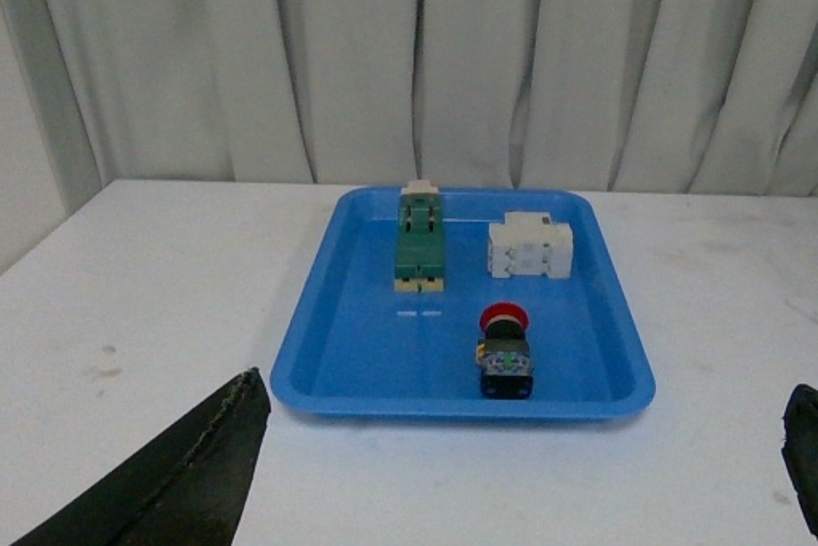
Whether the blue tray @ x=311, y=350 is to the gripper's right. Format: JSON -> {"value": false}
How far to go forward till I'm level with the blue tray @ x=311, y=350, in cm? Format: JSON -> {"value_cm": 29.9}
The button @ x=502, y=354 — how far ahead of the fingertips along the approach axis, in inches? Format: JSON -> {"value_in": 11.0}
